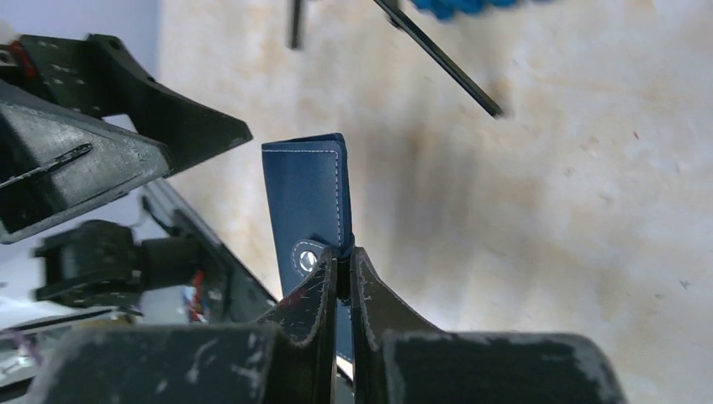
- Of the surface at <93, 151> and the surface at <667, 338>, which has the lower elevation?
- the surface at <667, 338>
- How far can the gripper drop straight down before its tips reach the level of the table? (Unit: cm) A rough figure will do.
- 7cm
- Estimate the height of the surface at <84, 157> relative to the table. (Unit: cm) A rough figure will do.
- 15cm
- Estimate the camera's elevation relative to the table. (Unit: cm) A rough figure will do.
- 17cm
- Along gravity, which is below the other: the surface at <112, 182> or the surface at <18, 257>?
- the surface at <112, 182>
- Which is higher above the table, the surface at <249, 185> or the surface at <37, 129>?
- the surface at <37, 129>
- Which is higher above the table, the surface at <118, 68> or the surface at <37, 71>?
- the surface at <37, 71>
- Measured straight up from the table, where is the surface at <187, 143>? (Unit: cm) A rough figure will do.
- 9cm
